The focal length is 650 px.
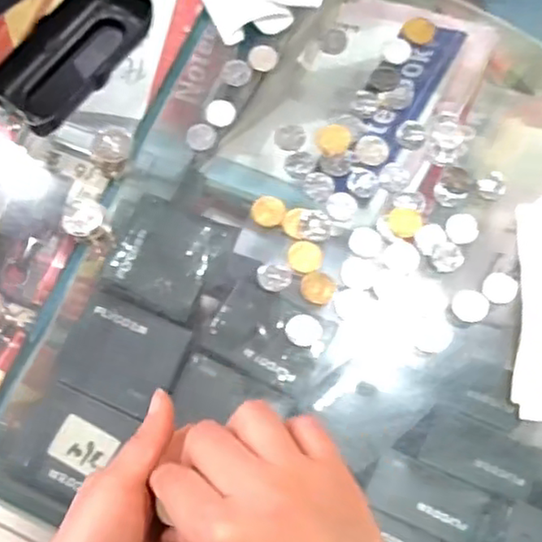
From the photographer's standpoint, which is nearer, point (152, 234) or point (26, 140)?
point (152, 234)

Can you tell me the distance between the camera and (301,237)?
1.342 ft

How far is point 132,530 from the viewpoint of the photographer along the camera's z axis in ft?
0.917

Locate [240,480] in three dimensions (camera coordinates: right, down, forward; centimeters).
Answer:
(-1.2, 8.5, 25.5)

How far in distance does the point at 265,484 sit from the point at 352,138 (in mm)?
251

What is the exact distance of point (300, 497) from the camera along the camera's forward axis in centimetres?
24.9

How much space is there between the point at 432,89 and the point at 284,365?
0.957 ft

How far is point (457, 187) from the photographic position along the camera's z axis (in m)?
0.437

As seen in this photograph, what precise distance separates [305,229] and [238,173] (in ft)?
0.606

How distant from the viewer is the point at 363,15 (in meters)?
0.667

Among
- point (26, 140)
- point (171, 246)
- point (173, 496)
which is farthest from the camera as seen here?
point (26, 140)

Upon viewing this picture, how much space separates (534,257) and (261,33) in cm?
22.0

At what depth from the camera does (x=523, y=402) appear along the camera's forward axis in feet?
1.250

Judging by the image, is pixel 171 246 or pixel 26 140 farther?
pixel 26 140

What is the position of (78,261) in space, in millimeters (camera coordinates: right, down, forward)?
(-119, -5, 392)

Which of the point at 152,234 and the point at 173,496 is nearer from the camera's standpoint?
the point at 173,496

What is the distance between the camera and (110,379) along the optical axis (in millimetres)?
414

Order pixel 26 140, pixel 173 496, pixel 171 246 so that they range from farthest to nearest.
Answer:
pixel 26 140 → pixel 171 246 → pixel 173 496

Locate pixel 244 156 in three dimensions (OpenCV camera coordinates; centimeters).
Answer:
(-2.6, -9.4, 58.3)

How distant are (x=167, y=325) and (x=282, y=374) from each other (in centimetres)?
8.6

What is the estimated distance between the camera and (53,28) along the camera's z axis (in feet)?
1.398

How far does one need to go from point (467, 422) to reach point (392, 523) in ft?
0.296

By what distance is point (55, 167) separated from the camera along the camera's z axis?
62.4 centimetres
